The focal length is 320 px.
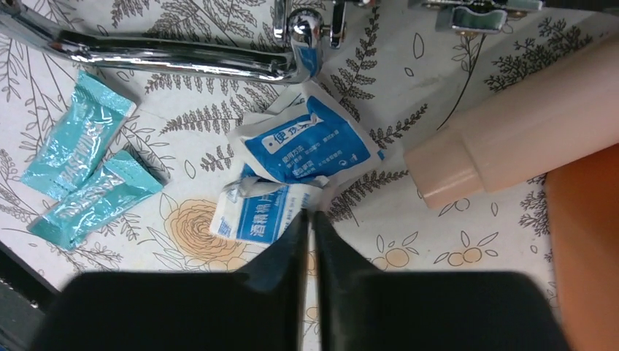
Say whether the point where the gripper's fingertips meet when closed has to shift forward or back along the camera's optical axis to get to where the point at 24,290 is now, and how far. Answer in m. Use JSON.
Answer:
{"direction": "forward", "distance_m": 0.046}

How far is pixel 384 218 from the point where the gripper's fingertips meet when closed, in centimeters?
3.5

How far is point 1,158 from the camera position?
0.151 meters

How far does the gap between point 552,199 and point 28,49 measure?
22.1 cm

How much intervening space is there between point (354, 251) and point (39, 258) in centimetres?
19.3

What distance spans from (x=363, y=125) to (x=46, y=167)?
0.148 m

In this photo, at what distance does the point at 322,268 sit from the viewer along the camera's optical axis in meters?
0.087

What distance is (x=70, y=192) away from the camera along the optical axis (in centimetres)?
15.3

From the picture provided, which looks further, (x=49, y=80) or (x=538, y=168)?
(x=49, y=80)

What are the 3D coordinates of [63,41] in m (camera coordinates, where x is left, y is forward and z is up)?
(0.089, 0.111, 0.049)

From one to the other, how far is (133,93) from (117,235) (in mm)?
81

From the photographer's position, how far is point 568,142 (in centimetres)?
9.8

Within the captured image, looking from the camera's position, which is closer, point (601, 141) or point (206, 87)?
point (601, 141)

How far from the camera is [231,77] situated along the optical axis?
0.117m

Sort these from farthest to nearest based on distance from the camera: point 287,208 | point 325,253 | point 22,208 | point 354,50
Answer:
point 22,208 > point 287,208 > point 354,50 > point 325,253

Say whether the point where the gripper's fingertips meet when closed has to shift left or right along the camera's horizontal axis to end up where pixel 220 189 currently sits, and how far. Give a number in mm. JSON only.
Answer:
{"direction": "left", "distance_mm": 43}

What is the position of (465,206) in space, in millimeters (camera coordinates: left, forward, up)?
(-70, 144, -13)

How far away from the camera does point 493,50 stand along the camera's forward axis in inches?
4.46

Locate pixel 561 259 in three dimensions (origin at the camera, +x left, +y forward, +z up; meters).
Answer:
(-0.111, 0.139, -0.036)

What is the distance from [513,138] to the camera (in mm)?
102

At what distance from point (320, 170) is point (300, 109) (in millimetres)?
26

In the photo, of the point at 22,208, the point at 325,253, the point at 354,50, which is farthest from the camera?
the point at 22,208

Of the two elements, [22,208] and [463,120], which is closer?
[463,120]

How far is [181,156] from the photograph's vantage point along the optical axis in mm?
143

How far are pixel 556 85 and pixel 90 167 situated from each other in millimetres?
187

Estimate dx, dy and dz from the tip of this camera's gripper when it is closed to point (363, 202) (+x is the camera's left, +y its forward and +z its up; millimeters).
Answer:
(-24, -2, 7)

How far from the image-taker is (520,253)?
0.154m
